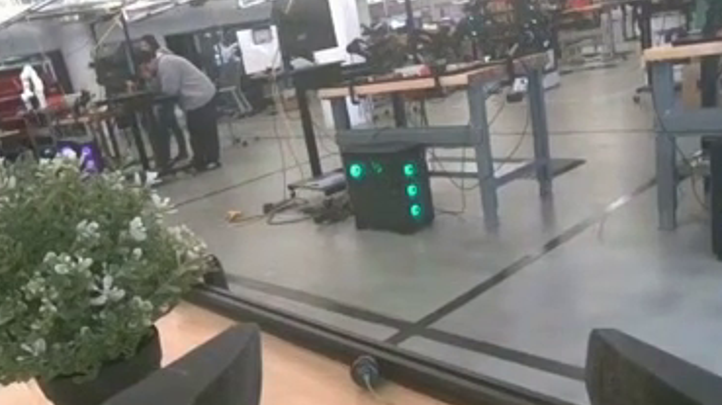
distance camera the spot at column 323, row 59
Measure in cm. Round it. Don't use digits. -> three hundred twenty-four centimetres
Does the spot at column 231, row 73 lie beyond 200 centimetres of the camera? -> yes
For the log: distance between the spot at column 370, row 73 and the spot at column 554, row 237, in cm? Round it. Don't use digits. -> one hundred nineteen centimetres
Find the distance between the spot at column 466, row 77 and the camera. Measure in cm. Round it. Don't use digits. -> two hundred ninety-eight centimetres
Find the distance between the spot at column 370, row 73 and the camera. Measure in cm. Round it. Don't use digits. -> three hundred nineteen centimetres
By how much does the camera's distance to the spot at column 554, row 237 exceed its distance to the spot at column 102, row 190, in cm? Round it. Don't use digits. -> two hundred fifty centimetres
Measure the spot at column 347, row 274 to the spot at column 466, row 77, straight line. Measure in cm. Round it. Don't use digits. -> one hundred seven centimetres
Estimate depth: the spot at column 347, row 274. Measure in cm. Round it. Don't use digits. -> three hundred centimetres
